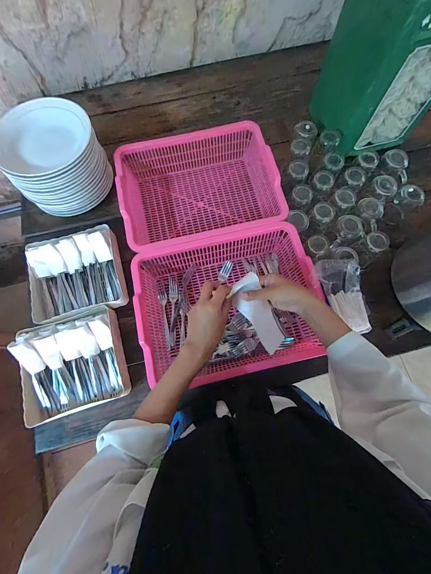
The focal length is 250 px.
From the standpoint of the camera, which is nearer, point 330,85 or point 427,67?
point 427,67

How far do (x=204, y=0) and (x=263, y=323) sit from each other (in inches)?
38.32

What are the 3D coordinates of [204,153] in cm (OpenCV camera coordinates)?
(-3.3, -39.1, 73.4)

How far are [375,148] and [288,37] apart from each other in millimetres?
550

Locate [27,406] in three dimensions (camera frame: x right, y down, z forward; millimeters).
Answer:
(-402, 255, 535)

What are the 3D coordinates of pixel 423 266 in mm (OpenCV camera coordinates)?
(407, -39, 489)

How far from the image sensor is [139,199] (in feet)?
2.336

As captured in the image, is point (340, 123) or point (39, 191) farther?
point (340, 123)

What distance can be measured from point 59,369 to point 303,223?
67.0 centimetres

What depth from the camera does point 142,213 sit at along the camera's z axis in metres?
0.701

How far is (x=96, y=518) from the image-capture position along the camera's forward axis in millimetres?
231

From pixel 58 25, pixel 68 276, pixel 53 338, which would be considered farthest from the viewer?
pixel 58 25

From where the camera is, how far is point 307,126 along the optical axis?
711 millimetres

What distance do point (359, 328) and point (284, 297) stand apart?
177 millimetres

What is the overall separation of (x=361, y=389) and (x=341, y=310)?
0.166m

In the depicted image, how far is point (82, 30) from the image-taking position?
74.9 centimetres

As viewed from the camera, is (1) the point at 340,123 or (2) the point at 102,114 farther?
(2) the point at 102,114

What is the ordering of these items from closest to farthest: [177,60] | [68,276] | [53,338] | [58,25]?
1. [53,338]
2. [68,276]
3. [58,25]
4. [177,60]

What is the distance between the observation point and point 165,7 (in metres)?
0.739

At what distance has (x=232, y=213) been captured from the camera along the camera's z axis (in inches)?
27.85

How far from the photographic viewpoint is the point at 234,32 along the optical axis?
85.1 cm

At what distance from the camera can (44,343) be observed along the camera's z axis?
1.812 ft

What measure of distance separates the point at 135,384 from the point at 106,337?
13.6 centimetres
